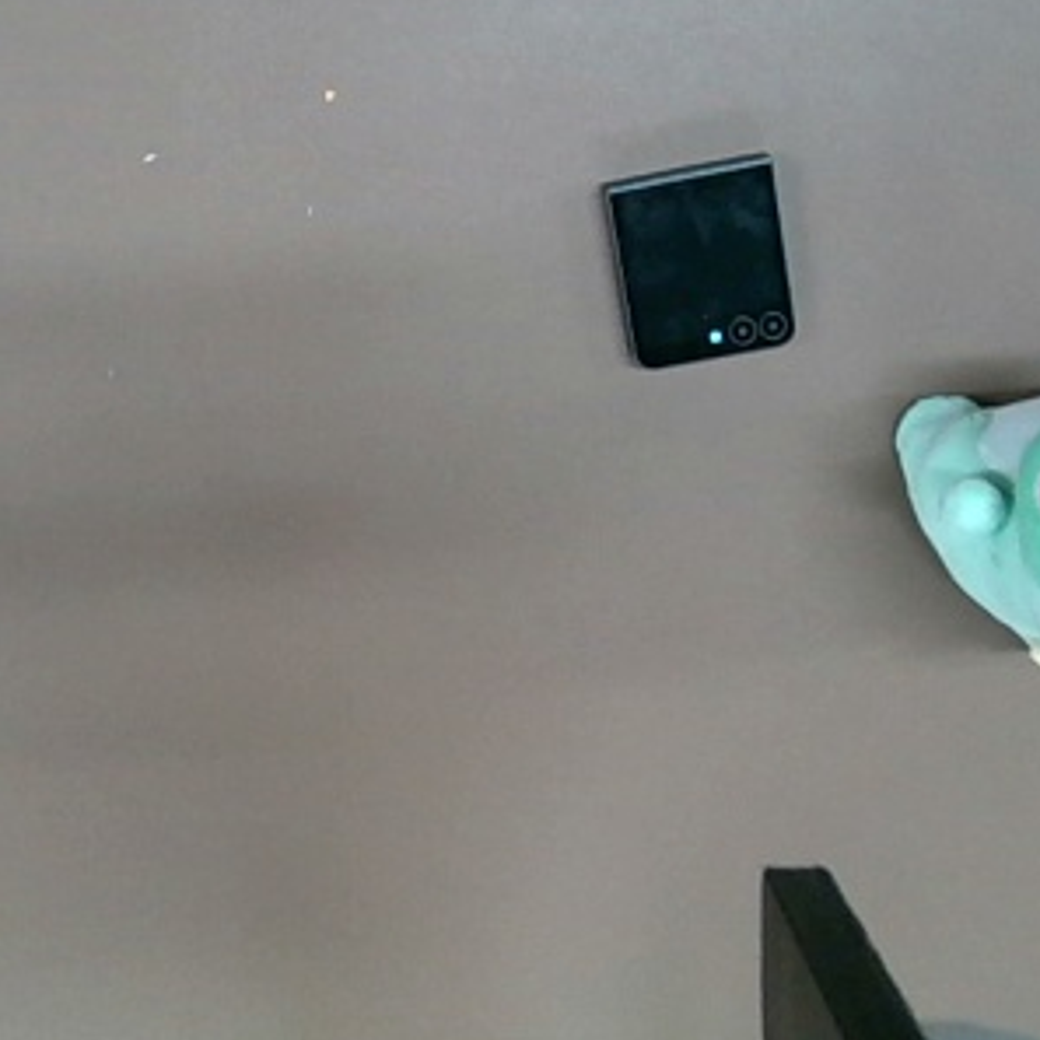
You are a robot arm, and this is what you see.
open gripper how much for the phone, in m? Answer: 0.071 metres
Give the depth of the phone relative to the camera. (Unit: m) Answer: Looks like 0.582 metres.
